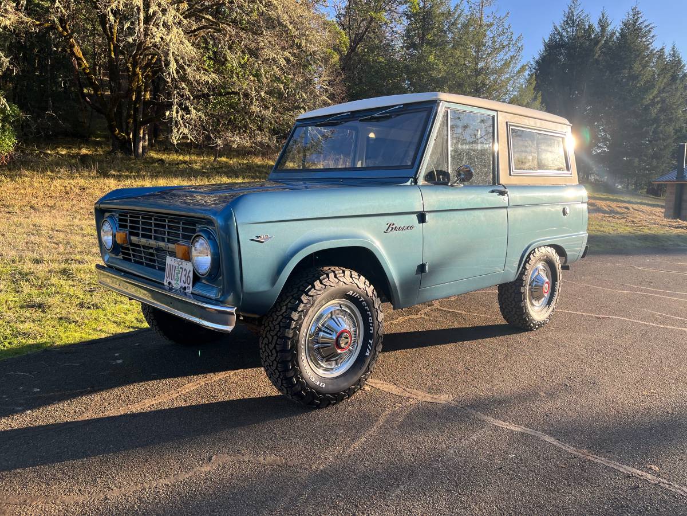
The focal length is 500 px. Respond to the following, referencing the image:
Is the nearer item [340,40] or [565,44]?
[340,40]

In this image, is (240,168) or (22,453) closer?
(22,453)

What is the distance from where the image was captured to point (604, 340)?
4.51 meters

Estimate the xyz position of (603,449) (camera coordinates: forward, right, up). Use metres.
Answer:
(2.66, 1.39, -1.02)

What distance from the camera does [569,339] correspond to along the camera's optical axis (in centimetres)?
455

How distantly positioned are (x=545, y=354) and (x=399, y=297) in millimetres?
1555

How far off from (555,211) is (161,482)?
4.03m

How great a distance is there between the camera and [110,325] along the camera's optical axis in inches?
187

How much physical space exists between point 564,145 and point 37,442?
5.12 meters

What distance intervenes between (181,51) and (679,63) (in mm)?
51063

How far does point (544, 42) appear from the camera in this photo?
157ft

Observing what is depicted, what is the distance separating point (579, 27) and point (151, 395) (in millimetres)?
53061

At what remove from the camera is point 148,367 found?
373 centimetres

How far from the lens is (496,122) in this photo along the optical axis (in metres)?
4.24

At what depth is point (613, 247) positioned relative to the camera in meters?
11.9

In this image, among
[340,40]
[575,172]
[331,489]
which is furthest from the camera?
[340,40]

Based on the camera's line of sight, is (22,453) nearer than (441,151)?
Yes

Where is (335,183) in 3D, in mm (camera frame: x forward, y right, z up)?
(3793, -59, 570)

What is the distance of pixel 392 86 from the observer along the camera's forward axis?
90.6 feet

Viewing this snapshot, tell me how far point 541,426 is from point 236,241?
205 cm

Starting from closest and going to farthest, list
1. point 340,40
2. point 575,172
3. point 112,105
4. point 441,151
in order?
point 441,151
point 575,172
point 112,105
point 340,40

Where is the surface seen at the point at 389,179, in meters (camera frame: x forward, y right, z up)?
(3.68, 0.34, 0.58)

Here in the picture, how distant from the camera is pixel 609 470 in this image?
8.07 ft
